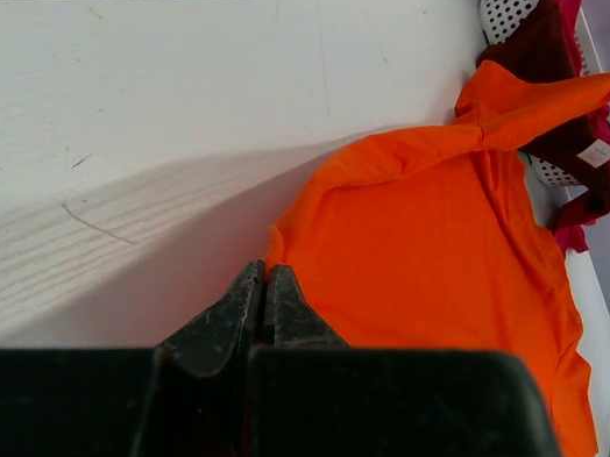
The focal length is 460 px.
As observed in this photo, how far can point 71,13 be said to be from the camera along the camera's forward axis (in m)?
0.226

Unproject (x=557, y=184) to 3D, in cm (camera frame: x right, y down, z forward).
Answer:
(36.7, -6.5, 67.6)

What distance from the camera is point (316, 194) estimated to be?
288 mm

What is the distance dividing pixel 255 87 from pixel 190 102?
58 millimetres

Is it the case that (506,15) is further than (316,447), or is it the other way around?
(506,15)

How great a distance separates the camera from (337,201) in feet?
1.136

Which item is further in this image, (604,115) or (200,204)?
(604,115)

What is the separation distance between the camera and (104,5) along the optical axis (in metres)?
0.239

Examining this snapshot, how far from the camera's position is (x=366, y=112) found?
15.76 inches

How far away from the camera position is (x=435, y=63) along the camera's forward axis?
52.0 centimetres

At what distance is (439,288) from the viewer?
1.400 feet

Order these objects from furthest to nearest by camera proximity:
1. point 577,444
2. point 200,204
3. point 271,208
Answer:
point 577,444
point 271,208
point 200,204

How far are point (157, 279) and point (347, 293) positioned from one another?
148 millimetres

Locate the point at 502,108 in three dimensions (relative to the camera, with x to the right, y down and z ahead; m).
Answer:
(0.222, -0.135, 0.521)

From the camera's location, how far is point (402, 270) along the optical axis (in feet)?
1.278

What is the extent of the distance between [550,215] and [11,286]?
70.8 cm

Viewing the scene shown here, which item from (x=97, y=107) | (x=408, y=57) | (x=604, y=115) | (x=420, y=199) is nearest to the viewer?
(x=97, y=107)

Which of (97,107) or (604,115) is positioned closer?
(97,107)

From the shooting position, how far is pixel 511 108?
517mm

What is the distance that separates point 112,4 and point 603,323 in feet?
2.859

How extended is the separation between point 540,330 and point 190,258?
48.8 centimetres

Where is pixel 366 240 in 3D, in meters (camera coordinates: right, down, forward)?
(0.048, 0.009, 0.363)

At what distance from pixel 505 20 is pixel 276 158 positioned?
1.569ft
